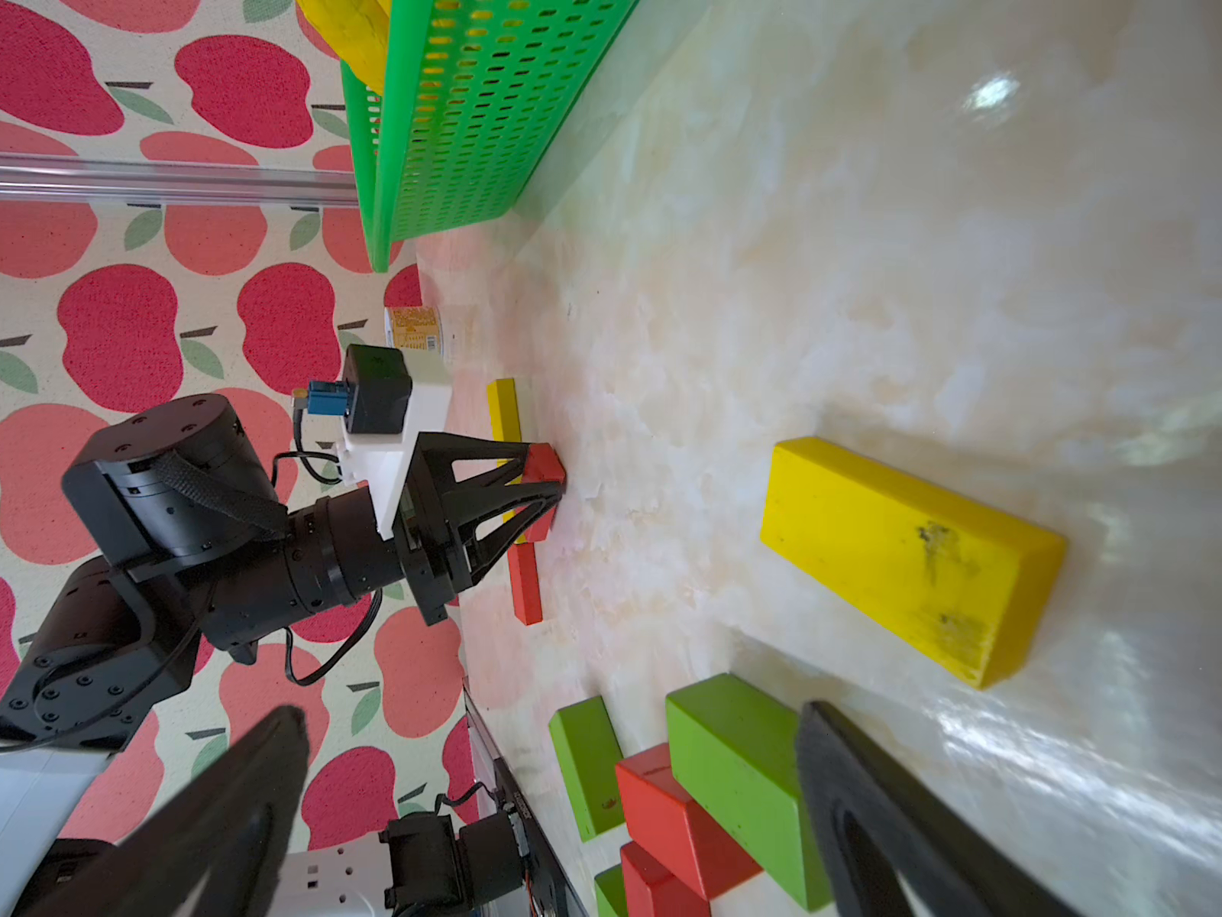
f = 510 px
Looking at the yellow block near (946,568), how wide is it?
Approximately 3.2 centimetres.

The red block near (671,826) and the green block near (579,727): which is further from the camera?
The green block.

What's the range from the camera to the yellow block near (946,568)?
Approximately 10.7 centimetres.

